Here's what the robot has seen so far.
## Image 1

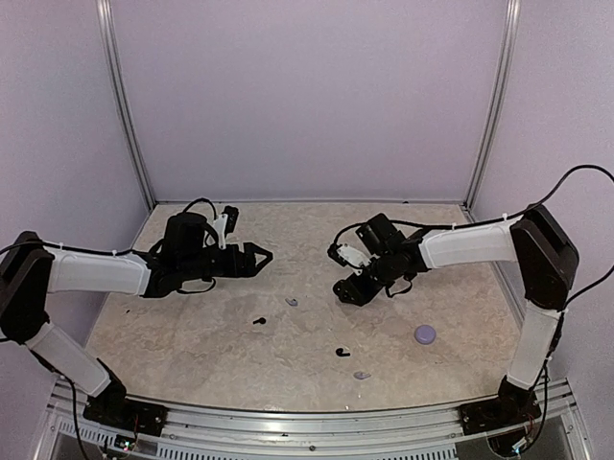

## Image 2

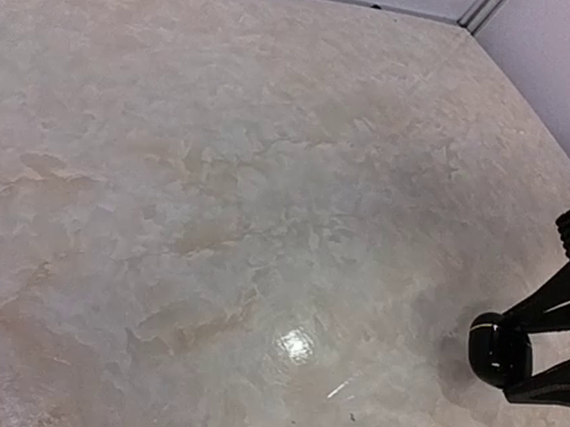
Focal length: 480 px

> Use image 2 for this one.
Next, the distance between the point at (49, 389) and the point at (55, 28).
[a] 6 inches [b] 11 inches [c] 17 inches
b
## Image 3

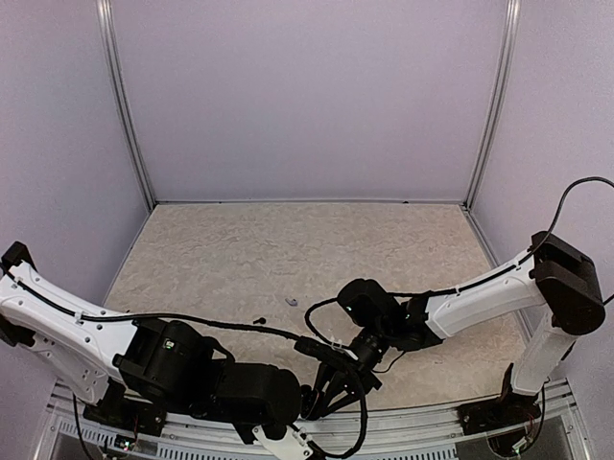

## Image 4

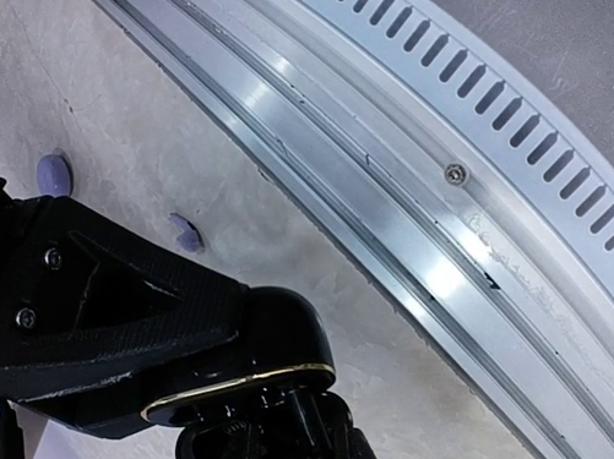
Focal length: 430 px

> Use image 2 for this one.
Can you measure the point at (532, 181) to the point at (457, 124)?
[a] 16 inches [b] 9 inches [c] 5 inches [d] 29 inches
c
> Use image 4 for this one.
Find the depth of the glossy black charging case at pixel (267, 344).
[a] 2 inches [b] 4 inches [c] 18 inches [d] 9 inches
b
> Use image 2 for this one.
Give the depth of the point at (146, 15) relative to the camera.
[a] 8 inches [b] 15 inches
b
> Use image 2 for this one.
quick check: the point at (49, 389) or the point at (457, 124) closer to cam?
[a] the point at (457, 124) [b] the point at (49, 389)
b
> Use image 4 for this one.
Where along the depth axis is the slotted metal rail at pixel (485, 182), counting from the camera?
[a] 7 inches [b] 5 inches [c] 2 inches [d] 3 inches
a
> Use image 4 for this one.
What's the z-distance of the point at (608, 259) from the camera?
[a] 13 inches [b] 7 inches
b
